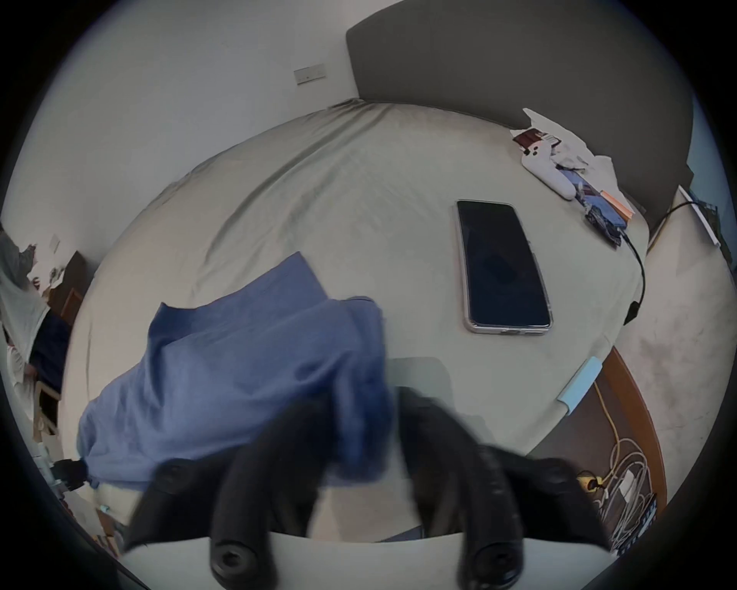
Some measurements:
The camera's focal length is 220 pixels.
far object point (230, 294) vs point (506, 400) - Point (230, 294).
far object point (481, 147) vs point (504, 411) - Point (481, 147).
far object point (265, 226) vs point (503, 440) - Point (265, 226).
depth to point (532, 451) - 88 mm.
